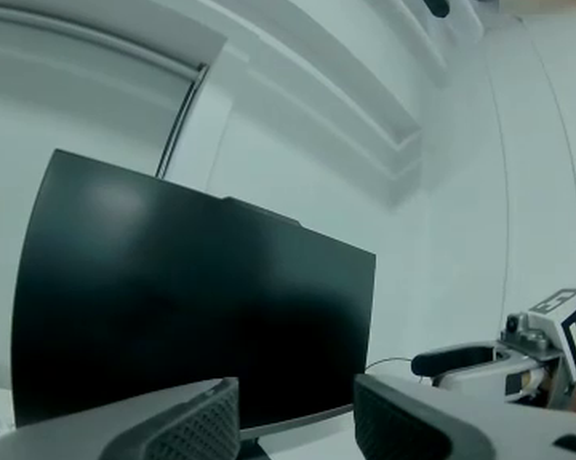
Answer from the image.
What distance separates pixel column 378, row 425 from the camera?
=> about 64 mm
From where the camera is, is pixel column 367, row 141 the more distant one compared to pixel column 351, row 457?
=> yes
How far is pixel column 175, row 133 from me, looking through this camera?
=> about 764 mm
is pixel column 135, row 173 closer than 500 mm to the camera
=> yes
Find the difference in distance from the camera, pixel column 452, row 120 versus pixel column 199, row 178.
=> about 506 mm
